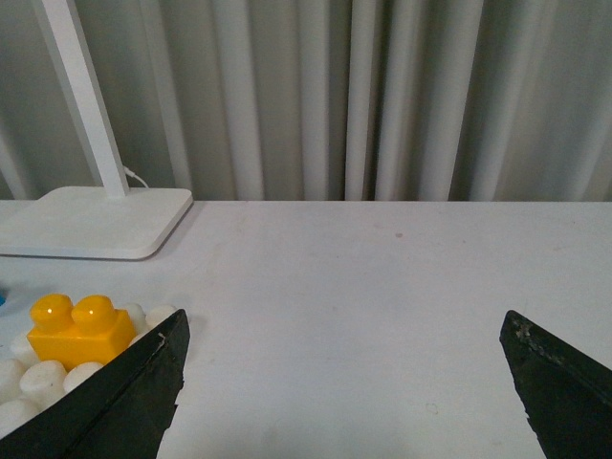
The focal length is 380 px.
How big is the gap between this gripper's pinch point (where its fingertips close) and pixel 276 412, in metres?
0.187

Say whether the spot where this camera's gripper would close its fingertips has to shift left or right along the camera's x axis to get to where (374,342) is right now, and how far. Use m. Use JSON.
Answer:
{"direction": "right", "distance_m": 0.048}

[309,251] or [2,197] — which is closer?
[309,251]

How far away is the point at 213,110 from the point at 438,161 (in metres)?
0.319

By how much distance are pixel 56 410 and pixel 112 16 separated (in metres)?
0.557

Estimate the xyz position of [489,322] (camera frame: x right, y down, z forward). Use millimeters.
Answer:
(160, 77, 331)

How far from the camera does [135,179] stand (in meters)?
0.560

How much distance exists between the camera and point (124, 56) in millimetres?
507

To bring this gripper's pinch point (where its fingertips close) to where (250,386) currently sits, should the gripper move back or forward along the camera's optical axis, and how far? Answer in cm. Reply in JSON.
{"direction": "forward", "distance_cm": 17.6}

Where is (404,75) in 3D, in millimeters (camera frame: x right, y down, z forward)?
(121, -196, 466)

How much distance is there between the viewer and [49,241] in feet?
1.395

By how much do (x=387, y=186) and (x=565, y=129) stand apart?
24.4 centimetres

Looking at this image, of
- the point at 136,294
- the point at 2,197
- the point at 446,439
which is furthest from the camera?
the point at 2,197

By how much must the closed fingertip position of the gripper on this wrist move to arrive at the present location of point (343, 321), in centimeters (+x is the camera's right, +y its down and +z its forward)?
(2.5, 5.4, 23.4)

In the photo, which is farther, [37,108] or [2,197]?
[2,197]

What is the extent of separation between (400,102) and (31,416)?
47.2cm

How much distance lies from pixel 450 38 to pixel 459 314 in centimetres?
32.4

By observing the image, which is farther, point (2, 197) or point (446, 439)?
point (2, 197)

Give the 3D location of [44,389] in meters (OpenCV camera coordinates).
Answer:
(-0.170, 0.101, 0.245)

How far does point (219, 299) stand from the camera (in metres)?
0.363

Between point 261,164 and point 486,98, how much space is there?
0.314 metres

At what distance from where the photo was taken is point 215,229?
1.597 ft

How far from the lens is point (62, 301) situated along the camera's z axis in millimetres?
253

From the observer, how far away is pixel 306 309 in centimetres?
35.1

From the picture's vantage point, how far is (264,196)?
0.586m

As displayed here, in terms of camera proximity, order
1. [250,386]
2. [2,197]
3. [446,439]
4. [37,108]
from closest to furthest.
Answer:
[446,439] → [250,386] → [37,108] → [2,197]

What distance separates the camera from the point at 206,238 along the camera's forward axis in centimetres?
46.8
